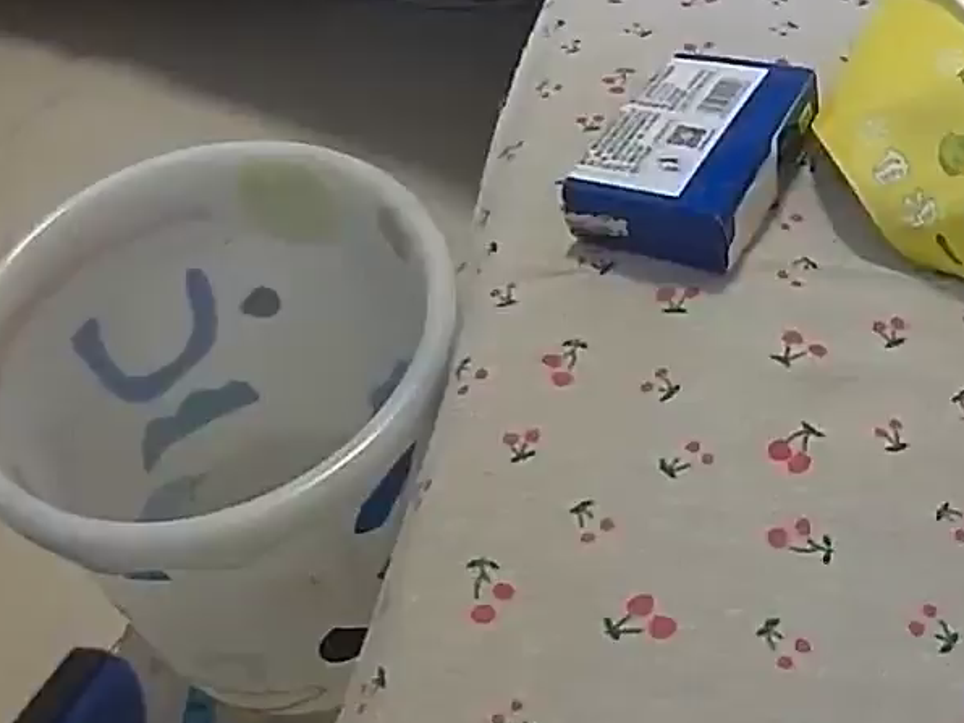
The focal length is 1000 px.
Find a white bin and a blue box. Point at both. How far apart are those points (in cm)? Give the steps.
White bin: pixel (199, 380), depth: about 45.4 cm
Blue box: pixel (694, 162), depth: about 31.0 cm
Difference in the image plane: about 22.5 cm
Depth difference = 45.4 - 31.0 = 14.4 cm
Straight-line distance = sqrt(difference in the image plane^2 + depth difference^2) = sqrt(22.5^2 + 14.4^2) = 26.7 cm
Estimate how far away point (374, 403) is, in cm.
46.8
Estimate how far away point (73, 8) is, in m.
1.12
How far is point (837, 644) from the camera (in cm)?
22.7
